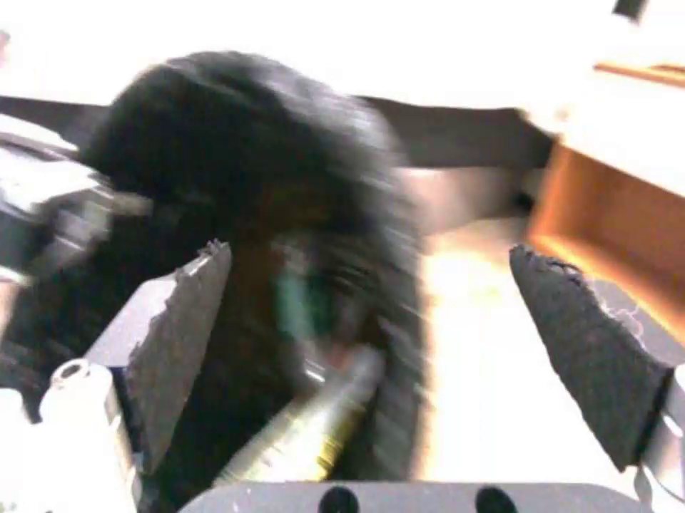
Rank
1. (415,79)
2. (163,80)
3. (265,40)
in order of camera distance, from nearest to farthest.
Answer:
1. (163,80)
2. (265,40)
3. (415,79)

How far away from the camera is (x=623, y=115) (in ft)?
2.495

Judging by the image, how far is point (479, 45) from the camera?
79.6cm

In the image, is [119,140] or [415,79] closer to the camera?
[119,140]

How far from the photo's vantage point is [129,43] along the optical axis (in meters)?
0.528

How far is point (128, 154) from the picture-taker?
0.263 meters

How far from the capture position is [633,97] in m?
0.741

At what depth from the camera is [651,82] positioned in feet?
2.346

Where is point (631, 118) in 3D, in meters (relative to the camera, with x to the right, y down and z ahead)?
(0.624, -0.226, 0.748)

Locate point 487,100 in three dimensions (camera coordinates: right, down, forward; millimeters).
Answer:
(367, -301, 881)

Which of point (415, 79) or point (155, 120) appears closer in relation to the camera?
point (155, 120)

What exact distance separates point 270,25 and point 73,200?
467 millimetres

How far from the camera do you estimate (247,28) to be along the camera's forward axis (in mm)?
582

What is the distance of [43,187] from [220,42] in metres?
0.421

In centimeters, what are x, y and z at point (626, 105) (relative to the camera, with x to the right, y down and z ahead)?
(61.7, -24.8, 75.3)

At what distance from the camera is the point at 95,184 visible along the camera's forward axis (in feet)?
0.788

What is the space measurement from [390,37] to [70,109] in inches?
22.82

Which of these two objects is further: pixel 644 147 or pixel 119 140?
pixel 644 147

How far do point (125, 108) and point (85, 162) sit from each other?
1.72 inches

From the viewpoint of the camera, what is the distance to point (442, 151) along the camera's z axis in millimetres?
978

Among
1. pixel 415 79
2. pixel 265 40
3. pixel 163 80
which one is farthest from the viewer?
pixel 415 79

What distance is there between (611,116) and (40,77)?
1.084 m

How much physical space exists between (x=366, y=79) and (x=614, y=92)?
0.555 m
